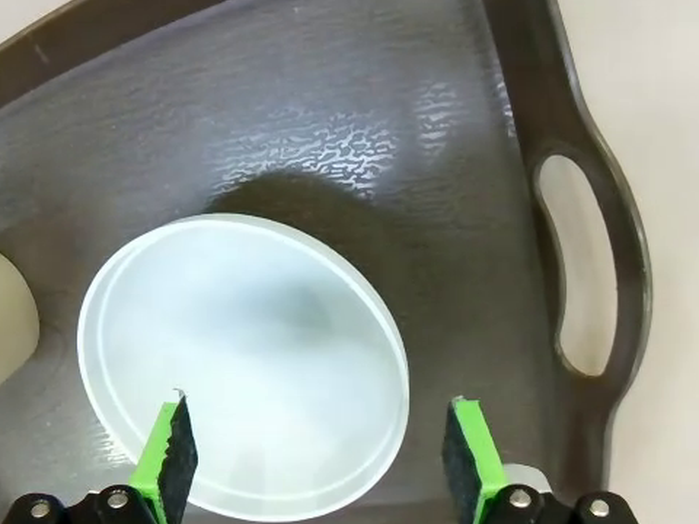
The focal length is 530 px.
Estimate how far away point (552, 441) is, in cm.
20.9
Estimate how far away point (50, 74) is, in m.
0.195
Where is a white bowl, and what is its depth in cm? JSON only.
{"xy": [241, 366], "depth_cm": 21.5}
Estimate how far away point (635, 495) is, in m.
0.214
